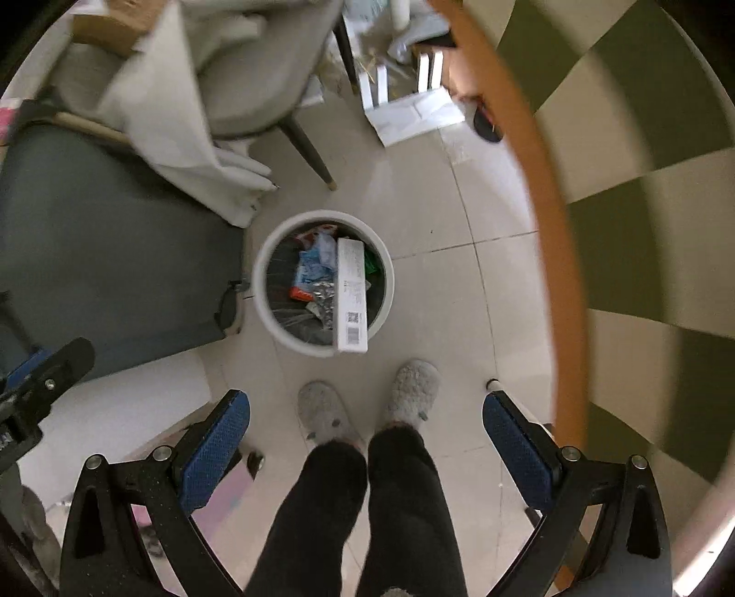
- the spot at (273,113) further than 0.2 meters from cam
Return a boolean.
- True
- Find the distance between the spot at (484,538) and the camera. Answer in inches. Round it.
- 31 inches.
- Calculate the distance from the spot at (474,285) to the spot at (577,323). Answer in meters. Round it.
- 0.56 meters.
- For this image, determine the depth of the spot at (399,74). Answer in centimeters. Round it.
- 64 centimeters.
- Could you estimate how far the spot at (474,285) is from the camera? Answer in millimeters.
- 711 millimeters.
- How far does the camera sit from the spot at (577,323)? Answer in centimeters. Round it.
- 17 centimeters.
